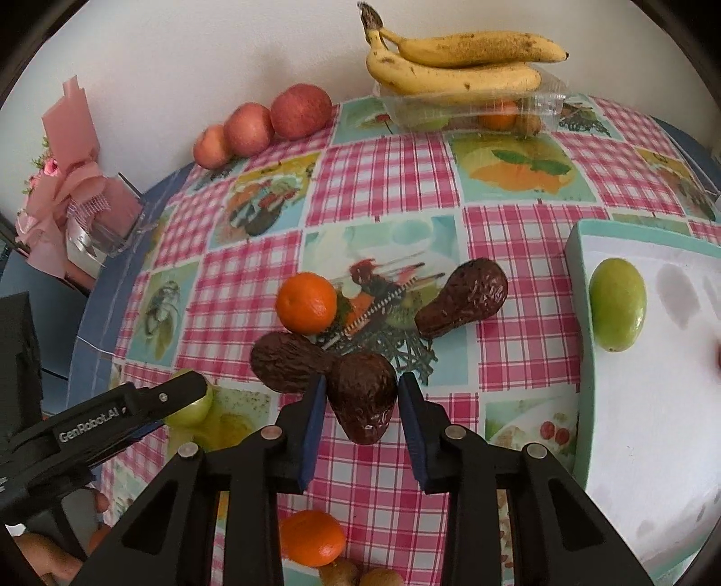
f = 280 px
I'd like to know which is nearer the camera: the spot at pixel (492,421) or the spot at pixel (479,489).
The spot at pixel (479,489).
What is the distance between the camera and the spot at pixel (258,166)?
0.295 metres.
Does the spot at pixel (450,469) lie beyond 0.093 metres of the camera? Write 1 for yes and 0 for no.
0
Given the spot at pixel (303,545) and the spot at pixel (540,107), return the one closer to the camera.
The spot at pixel (303,545).
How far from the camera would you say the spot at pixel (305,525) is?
0.108 metres.
